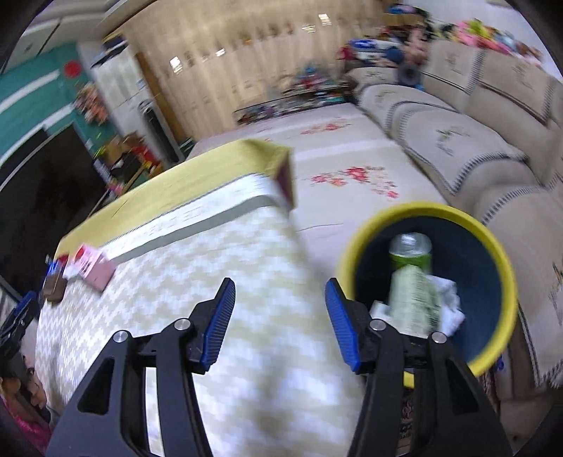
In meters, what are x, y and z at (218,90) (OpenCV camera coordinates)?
(-0.751, -1.725, 2.201)

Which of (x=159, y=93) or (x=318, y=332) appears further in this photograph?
(x=159, y=93)

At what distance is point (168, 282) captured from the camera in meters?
0.217

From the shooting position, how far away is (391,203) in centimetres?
88.8

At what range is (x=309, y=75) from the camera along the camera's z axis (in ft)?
6.891

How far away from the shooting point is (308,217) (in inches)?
38.19

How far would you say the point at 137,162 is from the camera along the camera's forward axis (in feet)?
5.917

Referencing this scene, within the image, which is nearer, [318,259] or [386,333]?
[386,333]

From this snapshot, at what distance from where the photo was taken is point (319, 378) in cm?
12.4

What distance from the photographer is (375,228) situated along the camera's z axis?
254 millimetres

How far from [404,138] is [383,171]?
0.259 metres

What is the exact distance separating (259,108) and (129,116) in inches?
60.70

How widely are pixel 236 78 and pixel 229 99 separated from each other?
298 mm

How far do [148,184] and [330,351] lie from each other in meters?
0.418

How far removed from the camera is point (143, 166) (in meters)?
1.865

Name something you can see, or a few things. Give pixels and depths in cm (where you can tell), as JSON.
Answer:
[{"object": "long beige sofa", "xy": [474, 140]}, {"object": "patterned box", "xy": [415, 299], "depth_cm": 21.2}, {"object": "bin", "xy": [415, 207], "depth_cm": 24.8}, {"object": "flowered mat", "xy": [352, 175], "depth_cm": 109.6}, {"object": "green bottle", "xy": [410, 251], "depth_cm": 23.8}, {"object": "pink box", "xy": [93, 270]}]

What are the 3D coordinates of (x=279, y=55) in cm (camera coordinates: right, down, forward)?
(-0.2, -207.2, 193.9)

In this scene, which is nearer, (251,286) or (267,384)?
(267,384)
